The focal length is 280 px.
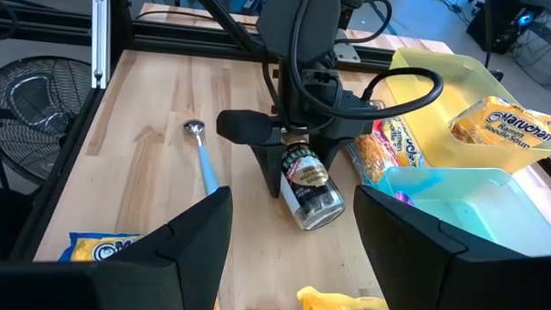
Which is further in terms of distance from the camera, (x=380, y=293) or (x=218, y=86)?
(x=218, y=86)

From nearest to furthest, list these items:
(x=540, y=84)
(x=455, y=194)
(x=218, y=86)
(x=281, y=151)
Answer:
1. (x=281, y=151)
2. (x=455, y=194)
3. (x=218, y=86)
4. (x=540, y=84)

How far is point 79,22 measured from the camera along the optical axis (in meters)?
0.493

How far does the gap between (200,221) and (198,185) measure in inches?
11.15

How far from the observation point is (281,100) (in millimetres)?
293

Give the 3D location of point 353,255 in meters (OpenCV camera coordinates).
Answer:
(0.089, 0.114, 0.327)

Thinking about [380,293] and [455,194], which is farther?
[455,194]

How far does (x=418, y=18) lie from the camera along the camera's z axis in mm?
3179

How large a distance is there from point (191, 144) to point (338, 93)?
213mm

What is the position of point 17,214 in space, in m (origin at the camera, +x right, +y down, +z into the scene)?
(-0.277, 0.063, 0.301)

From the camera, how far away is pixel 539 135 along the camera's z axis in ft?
1.327

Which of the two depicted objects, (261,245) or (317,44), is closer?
(317,44)

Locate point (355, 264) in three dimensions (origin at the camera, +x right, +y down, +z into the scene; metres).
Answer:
(0.090, 0.123, 0.320)

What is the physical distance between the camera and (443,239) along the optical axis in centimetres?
6.6

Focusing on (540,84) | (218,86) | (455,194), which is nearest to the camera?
(455,194)

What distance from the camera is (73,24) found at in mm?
491

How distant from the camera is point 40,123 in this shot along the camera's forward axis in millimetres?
928

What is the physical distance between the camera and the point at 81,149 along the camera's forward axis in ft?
1.140

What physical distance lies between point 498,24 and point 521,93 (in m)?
0.830

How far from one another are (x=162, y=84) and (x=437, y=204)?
1.475 ft

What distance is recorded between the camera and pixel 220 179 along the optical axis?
1.178 ft

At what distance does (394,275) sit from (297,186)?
218 mm
